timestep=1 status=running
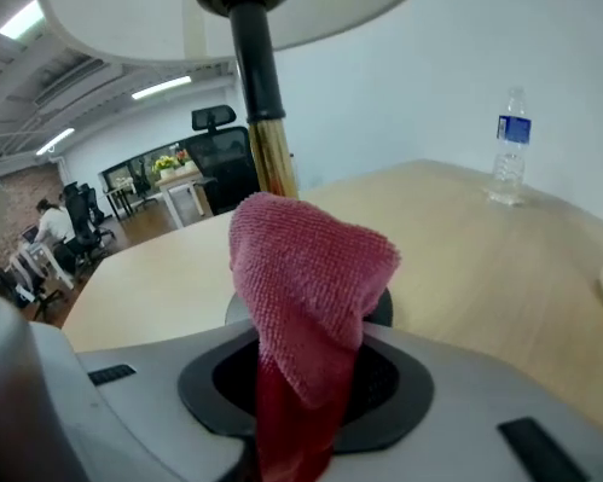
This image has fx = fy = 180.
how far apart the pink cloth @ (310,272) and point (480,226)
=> 12.4 inches.
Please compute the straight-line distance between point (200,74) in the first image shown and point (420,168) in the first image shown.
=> 199.6 inches.
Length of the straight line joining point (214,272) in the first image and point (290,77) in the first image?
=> 63.9 inches.
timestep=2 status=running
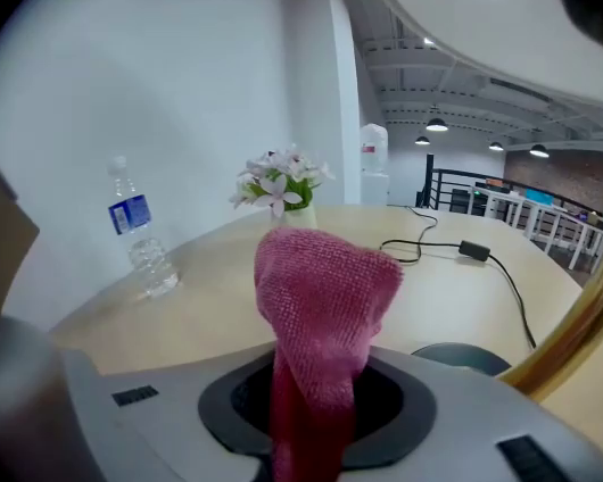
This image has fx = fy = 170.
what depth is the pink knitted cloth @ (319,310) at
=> 2.4 inches.
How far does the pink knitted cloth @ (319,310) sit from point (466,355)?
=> 5.5 inches.
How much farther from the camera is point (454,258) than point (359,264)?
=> 7.3 inches.
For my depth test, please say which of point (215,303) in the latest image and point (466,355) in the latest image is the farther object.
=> Point (215,303) in the latest image.
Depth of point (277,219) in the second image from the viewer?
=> 13.6 inches.
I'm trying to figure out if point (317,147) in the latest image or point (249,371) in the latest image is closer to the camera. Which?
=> Point (249,371) in the latest image.
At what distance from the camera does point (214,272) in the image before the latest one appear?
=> 9.5 inches.
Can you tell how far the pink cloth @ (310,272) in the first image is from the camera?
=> 2.5 inches.
